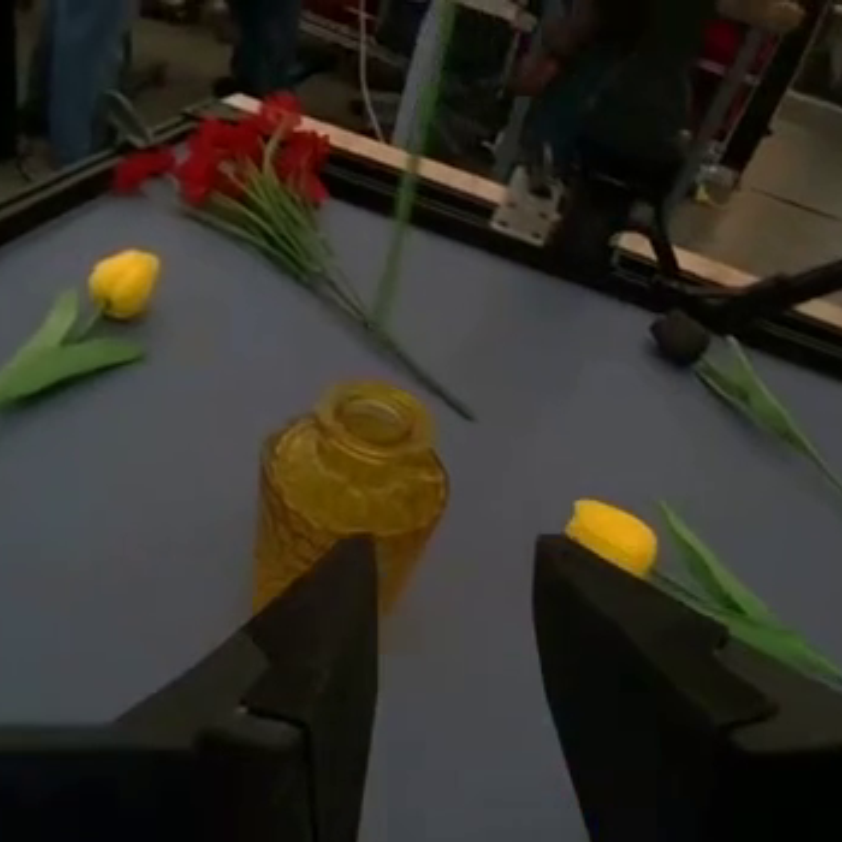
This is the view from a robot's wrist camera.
### Determine the physical width of the yellow tulip at column 123, row 277. [centimetres]
3.5

### For the yellow tulip at column 123, row 277 and the vase at column 352, row 472, whose distance to the camera is larger?
yellow tulip

### Tell me the distance from the viewpoint to the long leaf at column 58, row 364. [centimetres]
41.0

